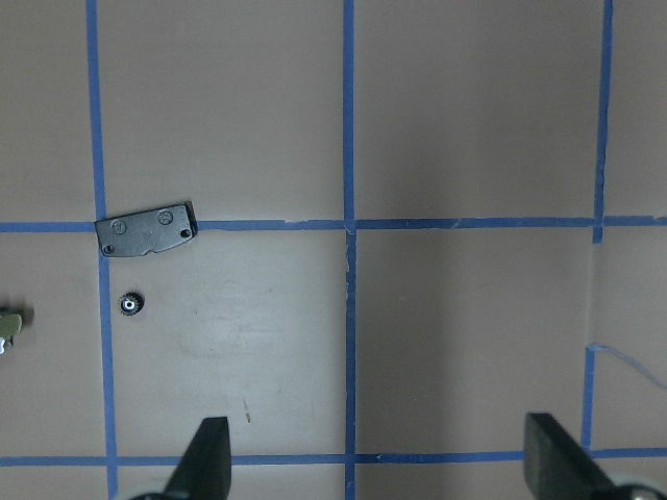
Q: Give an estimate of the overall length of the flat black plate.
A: It measures roughly 9.3 centimeters.
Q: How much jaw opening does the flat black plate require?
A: Maybe 4.0 centimeters.
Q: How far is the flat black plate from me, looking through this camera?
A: Roughly 45.7 centimeters.
